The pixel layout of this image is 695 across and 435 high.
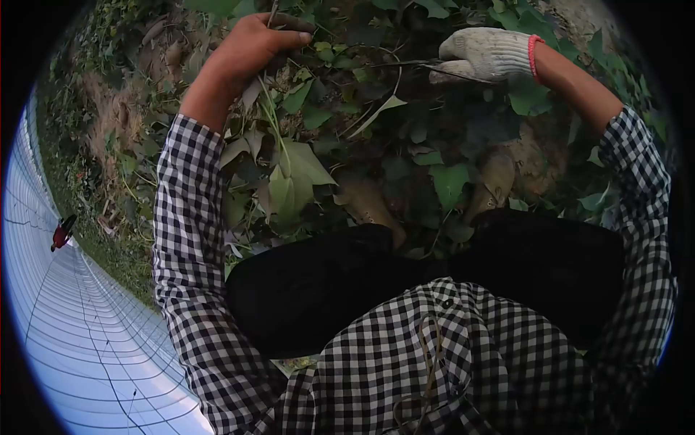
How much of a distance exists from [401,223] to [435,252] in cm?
10.9

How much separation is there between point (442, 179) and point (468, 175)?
4.6cm

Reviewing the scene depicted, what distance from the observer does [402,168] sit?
1.089 feet

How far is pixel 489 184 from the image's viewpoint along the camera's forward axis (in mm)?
394

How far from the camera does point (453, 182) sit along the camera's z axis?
0.303m

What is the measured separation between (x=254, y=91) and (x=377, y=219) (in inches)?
14.34

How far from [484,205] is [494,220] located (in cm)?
8.0

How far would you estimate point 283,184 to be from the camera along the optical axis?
222mm

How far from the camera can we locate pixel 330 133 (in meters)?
0.387

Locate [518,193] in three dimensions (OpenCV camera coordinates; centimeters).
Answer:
(41.1, -7.6, 40.6)

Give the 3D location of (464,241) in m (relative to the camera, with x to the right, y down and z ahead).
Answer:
(0.255, 0.033, 0.428)

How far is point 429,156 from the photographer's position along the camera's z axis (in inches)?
11.97

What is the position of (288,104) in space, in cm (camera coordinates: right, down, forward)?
(-9.8, -21.0, 33.5)

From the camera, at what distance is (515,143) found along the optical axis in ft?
1.184

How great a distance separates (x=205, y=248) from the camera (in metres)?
0.191

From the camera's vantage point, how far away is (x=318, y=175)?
0.887ft
